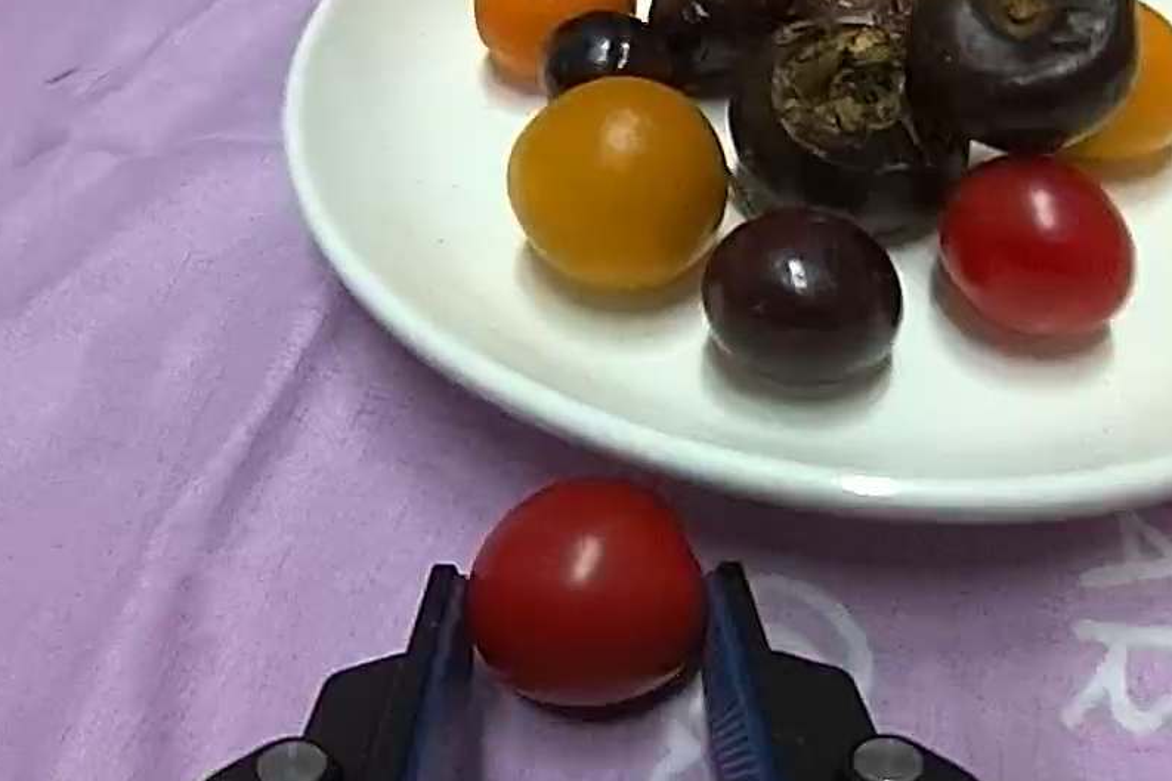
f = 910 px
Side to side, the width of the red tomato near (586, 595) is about 3.0 cm.
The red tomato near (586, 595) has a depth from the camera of 11.0 cm.
